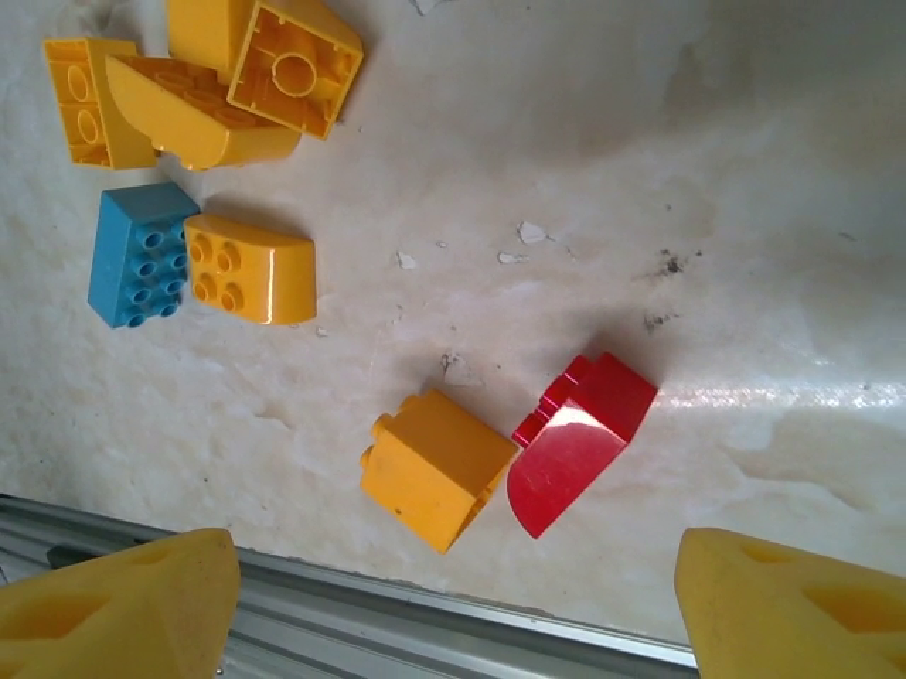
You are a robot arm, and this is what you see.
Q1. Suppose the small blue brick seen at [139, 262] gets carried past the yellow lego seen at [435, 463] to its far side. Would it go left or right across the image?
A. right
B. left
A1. A.

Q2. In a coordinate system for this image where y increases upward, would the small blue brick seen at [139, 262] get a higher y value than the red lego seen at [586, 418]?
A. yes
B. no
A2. A.

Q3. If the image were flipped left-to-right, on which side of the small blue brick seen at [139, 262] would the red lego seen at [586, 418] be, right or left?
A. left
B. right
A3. A.

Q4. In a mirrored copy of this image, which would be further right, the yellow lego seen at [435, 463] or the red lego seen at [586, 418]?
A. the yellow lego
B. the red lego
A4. A.

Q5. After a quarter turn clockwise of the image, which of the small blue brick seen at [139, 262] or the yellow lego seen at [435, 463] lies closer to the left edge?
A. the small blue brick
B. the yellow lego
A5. B.

